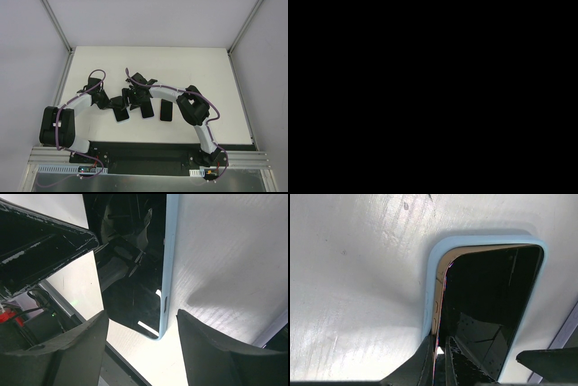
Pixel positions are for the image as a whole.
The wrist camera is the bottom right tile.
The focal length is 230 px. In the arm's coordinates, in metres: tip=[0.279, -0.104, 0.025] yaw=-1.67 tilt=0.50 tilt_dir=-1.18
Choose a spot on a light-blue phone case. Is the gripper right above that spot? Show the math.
Light-blue phone case: at (435, 269)
Going straight down, the gripper lands at: (427, 328)
Offset right in the image ≈ 0.007 m
Offset up in the image ≈ 0.043 m
Image right, in the arm's axes = (cos(yaw), sin(yaw)) = (cos(-1.67), sin(-1.67)) = (-0.099, -0.995)
Image up, in the arm's axes = (-sin(yaw), cos(yaw)) = (0.995, -0.099)
Move = offset right · image right + offset up · image up = 0.007 · (-0.099, -0.995) + 0.043 · (0.995, -0.099) = (0.042, -0.011) m
Goal = tip + move = (0.279, -0.104) + (0.042, -0.011) = (0.321, -0.115) m
Length of the move = √(0.042² + (-0.011)²) = 0.043 m
Lined up (within 0.02 m)? 0.043 ≥ 0.02, so no
